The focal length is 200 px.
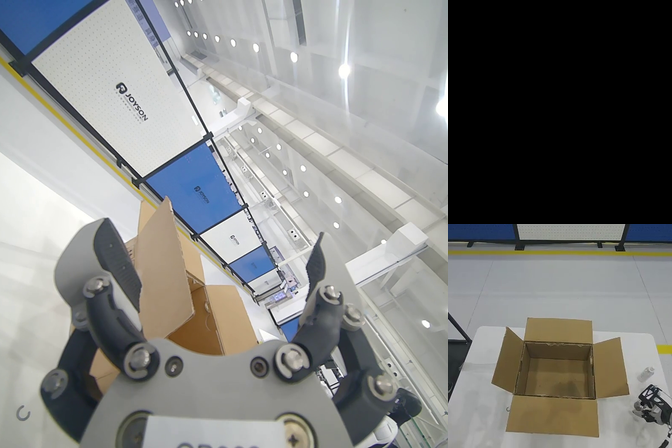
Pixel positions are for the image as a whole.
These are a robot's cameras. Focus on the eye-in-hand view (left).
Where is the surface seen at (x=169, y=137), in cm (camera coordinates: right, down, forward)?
(-65.0, -103.3, 236.4)

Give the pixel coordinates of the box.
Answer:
(195,305)

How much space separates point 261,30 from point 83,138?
9801 mm

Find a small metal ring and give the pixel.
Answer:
(22, 413)

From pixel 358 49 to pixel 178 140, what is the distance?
749.0cm

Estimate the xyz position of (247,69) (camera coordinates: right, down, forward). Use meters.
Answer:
(1.147, -7.749, 9.885)

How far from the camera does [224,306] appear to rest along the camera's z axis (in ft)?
2.05

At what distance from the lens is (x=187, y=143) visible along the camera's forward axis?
2498 millimetres

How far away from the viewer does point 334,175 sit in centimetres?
845.4

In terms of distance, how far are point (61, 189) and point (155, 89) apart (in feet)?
4.46

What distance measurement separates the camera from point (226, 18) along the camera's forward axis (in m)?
8.76

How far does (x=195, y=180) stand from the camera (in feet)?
9.62

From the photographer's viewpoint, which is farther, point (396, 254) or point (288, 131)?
point (288, 131)

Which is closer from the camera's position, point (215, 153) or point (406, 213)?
point (215, 153)

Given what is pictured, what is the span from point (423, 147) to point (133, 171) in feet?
28.43

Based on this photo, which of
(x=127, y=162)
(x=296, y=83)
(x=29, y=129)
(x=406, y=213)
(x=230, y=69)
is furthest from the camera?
(x=230, y=69)

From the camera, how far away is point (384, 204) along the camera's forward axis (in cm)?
716.9

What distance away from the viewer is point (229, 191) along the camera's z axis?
10.810ft

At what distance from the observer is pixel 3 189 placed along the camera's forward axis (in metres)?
0.35
